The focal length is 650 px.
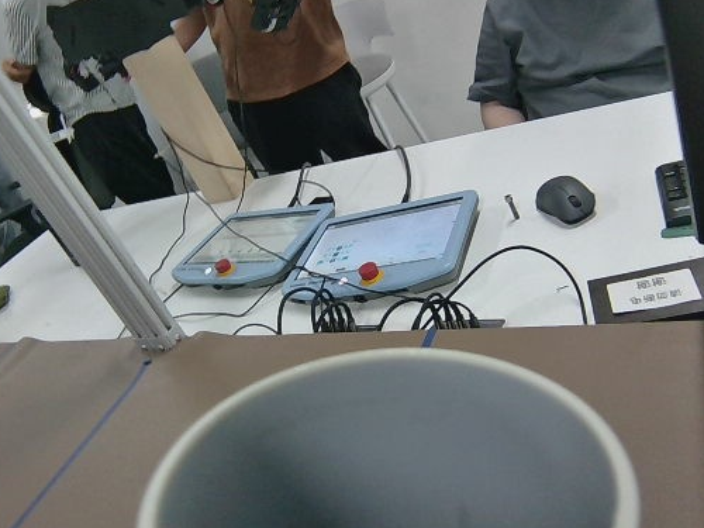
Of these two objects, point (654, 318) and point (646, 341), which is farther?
point (654, 318)

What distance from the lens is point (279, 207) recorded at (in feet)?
4.594

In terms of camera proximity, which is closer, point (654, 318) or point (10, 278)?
point (654, 318)

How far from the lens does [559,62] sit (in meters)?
1.293

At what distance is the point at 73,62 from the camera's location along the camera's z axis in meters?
1.492

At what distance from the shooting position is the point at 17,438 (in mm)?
860

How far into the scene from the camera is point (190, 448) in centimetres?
13.7

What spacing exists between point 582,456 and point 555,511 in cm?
1.8

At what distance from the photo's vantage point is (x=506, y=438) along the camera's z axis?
0.147m

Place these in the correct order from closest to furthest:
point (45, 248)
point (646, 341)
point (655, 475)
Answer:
point (655, 475), point (646, 341), point (45, 248)

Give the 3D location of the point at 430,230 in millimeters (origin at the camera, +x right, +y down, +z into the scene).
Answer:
(122, -53, 1016)

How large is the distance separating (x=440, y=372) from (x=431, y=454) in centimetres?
2.1

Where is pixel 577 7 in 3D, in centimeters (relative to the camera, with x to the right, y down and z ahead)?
(44.5, -50.5, 126.9)

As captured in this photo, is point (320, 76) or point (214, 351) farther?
point (320, 76)

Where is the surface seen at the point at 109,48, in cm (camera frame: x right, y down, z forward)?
(-53.9, -47.8, 141.7)

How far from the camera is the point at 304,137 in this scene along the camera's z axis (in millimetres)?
1842

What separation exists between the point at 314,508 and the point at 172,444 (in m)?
0.600

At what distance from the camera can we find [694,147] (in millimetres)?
521

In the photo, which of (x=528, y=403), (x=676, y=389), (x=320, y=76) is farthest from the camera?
(x=320, y=76)

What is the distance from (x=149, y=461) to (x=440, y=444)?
0.627m

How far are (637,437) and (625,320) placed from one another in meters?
0.169

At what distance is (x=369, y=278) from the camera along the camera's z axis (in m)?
0.949

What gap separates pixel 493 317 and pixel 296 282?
1.152 feet
